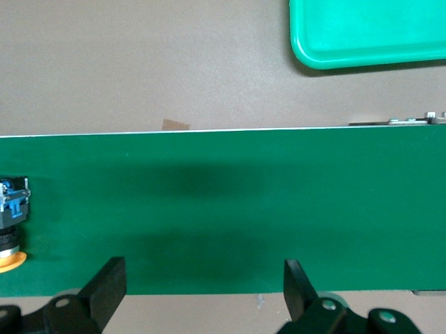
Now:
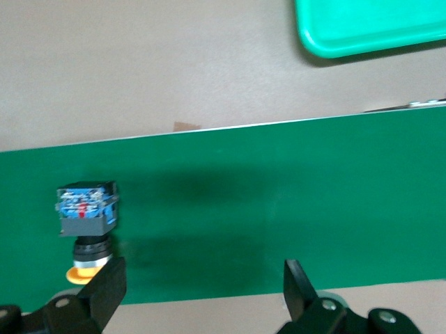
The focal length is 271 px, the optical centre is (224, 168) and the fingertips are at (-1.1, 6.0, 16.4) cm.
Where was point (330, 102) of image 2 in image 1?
[317, 111]
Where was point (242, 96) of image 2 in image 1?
[232, 99]
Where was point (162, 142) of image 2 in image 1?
[154, 140]
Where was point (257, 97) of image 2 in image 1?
[246, 101]
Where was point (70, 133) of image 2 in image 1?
[59, 122]
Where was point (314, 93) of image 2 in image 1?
[302, 101]
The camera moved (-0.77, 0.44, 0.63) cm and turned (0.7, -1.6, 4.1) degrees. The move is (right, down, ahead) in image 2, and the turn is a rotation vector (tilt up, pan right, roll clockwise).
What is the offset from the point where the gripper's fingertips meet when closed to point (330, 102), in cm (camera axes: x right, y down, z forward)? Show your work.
Same point in image 1: (317, 111)
Lens distortion: small
Without the rotation = (317, 111) rotated by (-0.7, 1.6, -4.1) degrees = (321, 107)
Shift in x = 321 - 330 = -9 px, too small to triangulate
Depth by eye ≈ 28.0 cm
Right of the camera = (x - centre x) × depth / focal length = (330 - 224) × 28.0 / 271 = 11.0 cm
Down from the camera = (y - centre y) × depth / focal length = (102 - 168) × 28.0 / 271 = -6.8 cm
From the fingertips = (right, down, depth) - fingertips = (11.0, -6.8, 28.0) - (-1.1, 6.0, 16.4) = (12.1, -12.8, 11.6) cm
Between the fingers? no
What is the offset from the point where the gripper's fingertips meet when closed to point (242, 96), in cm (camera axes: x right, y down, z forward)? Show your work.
Same point in image 1: (232, 99)
Lens distortion: small
Without the rotation = (232, 99) rotated by (-0.7, 1.6, -4.1) degrees = (235, 102)
Shift in x = 235 - 242 = -7 px, too small to triangulate
Depth by eye ≈ 28.3 cm
Right of the camera = (x - centre x) × depth / focal length = (242 - 224) × 28.3 / 271 = 1.9 cm
Down from the camera = (y - centre y) × depth / focal length = (96 - 168) × 28.3 / 271 = -7.5 cm
From the fingertips = (right, down, depth) - fingertips = (1.9, -7.5, 28.3) - (-1.1, 6.0, 16.4) = (3.0, -13.5, 11.9) cm
Between the fingers? no
